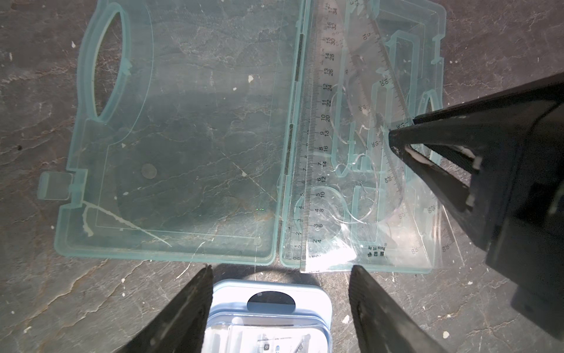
**Tell me the distance between the camera and the spot at 222,320. Measure in m. Just the number.**
0.140

**What's the range from the camera to the spot at 58,75? Measure in m. Just the number.**
0.147

**quick check: the spot at 347,281 or the spot at 143,191 closer to cam?**
spot at 143,191

**how much farther is the spot at 406,285 compared to the spot at 445,183
Measure in m. Just the number.**
0.080

**Find the depth of the spot at 456,78. Measure in m. Just the number.**
0.218

